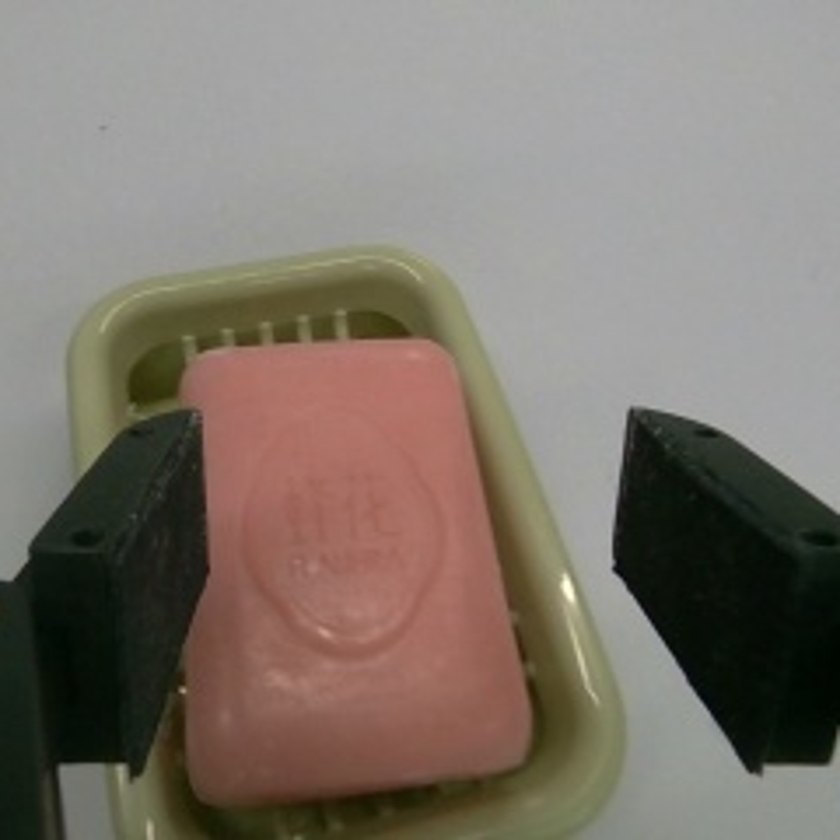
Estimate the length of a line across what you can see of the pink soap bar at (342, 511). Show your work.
Actual size: about 7.5 cm
Endpoints: (331, 345), (362, 789)
Apparent size = sqrt((362 - 331)^2 + (789 - 345)^2) = 445 px
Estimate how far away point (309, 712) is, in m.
0.114
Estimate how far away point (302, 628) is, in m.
0.118
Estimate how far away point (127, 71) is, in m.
0.240
